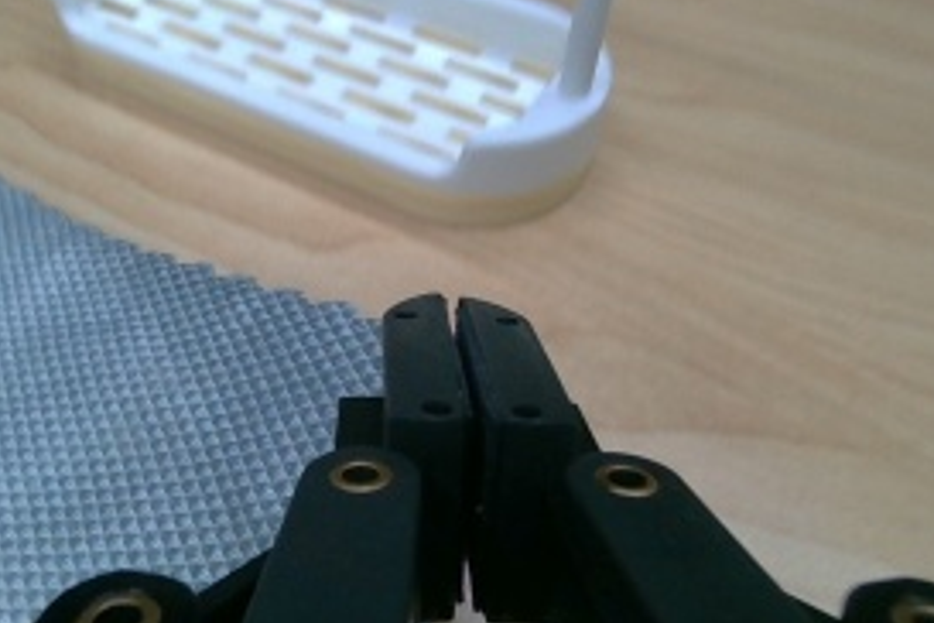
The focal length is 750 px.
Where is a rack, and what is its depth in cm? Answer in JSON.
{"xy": [330, 66], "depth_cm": 20.3}
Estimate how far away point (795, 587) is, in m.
0.127
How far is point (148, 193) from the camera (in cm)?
18.9
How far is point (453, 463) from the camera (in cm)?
8.0
